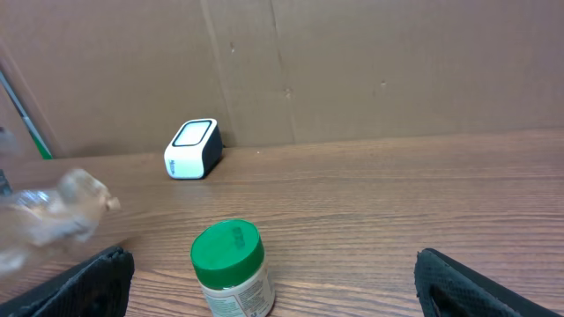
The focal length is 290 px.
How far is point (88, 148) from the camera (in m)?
0.846
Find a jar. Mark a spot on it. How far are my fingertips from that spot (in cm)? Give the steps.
Where the fingertips would meet: at (278, 262), depth ≈ 9.5 cm
Jar: at (227, 256), depth ≈ 24.9 cm
Forward = object depth - fingertip depth = 24.9 - 9.5 = 15.4 cm
Right of the fingertips ≈ -4.5 cm
Down from the fingertips ≈ 5.2 cm
Distance = √(forward² + right² + down²) = √(15.4² + (-4.5)² + 5.2²) = 16.9 cm
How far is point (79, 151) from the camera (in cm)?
86.1
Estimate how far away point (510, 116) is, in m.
0.528
